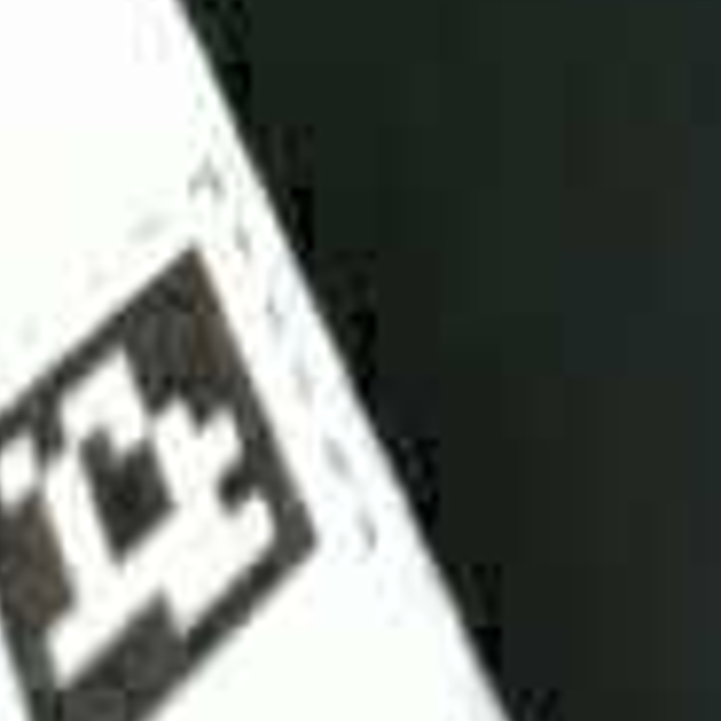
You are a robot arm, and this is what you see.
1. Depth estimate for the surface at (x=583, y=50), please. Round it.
6 inches
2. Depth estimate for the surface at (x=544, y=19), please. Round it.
6 inches
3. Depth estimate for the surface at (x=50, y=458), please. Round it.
4 inches
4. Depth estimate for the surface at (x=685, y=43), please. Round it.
6 inches
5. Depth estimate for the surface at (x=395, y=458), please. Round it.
5 inches
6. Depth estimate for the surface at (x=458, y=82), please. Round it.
6 inches
